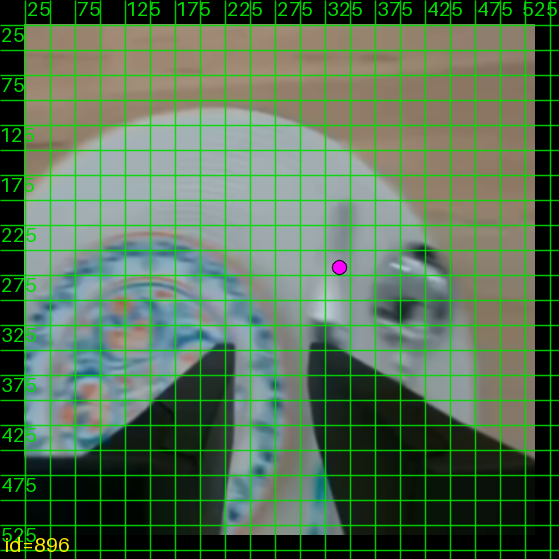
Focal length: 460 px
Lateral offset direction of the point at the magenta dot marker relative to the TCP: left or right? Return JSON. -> {"estimate": "right"}
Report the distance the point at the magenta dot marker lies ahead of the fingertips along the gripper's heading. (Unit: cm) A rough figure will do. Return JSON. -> {"estimate_cm": 16}
